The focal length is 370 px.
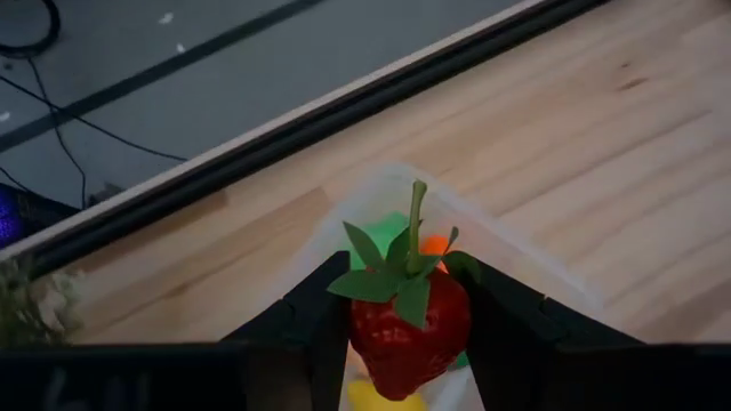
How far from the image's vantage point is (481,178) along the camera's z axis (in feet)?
0.989

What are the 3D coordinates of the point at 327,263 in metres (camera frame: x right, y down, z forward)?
(-0.011, 0.014, 0.097)

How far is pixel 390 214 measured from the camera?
29.4 cm

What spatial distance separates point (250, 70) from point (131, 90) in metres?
0.467

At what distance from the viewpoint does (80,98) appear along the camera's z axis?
1389 millimetres

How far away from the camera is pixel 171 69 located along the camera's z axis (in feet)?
4.621

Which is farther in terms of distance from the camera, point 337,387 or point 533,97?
point 533,97

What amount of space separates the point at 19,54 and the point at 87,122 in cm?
43.2

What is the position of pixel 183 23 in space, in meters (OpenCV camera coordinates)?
(-0.733, -0.738, 1.454)

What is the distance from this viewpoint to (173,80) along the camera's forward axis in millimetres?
1394

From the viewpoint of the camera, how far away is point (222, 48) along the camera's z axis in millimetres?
1418

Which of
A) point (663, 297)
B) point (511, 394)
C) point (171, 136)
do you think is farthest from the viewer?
point (171, 136)

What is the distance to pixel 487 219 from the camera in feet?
0.954

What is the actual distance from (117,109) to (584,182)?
1596 mm

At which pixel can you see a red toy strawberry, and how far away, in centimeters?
(408, 325), 8.1 centimeters

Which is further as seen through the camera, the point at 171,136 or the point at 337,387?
the point at 171,136

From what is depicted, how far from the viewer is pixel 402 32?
1345mm

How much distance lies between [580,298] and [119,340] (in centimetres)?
35.4
